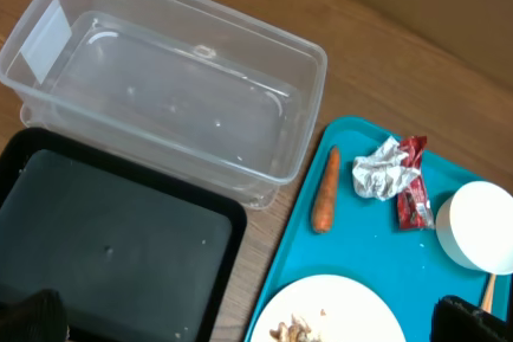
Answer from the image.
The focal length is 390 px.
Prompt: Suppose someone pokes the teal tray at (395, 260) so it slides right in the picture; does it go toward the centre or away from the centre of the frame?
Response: away from the centre

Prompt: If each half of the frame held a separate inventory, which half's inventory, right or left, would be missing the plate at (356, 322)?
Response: left

